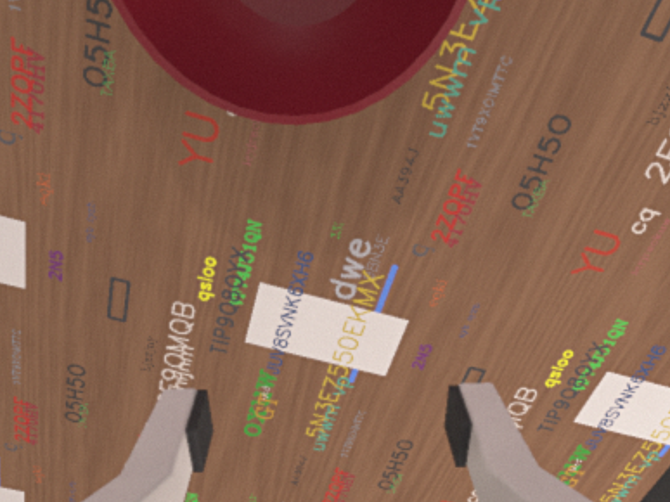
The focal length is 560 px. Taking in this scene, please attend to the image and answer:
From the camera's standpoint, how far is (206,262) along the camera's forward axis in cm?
26.9

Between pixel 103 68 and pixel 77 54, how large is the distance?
1.1 centimetres

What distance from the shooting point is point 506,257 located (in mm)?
267

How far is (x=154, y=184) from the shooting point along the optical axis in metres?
0.253

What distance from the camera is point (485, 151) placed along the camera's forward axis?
0.246 m

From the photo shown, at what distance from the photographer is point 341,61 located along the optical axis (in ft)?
0.702

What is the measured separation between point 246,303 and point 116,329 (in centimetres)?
7.1

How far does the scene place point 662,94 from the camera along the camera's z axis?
9.31 inches

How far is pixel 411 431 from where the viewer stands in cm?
31.2

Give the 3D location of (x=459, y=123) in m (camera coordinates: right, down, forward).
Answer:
(0.052, -0.052, 0.242)

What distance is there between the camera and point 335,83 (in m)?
0.208

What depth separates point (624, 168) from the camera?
24.9 cm

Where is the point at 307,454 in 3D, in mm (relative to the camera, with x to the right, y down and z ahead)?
(-17, 121, 320)

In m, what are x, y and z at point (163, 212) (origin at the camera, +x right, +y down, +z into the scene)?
(-0.079, -0.017, 0.259)
